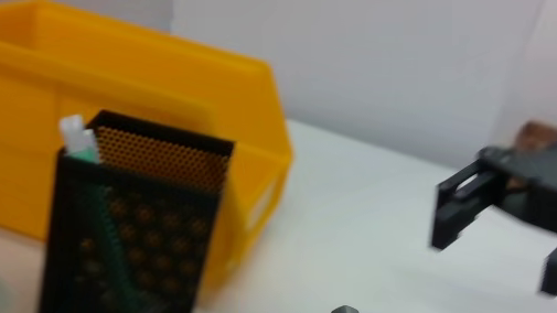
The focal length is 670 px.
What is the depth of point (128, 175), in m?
0.279
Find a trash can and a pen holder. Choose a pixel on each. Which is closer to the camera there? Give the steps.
Trash can: pixel (21, 109), depth ~ 38.7 cm
Pen holder: pixel (131, 263), depth ~ 30.0 cm
Compare the depths: 30.0 < 38.7
Answer: pen holder
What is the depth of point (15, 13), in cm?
47.0
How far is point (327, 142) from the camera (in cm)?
74.4
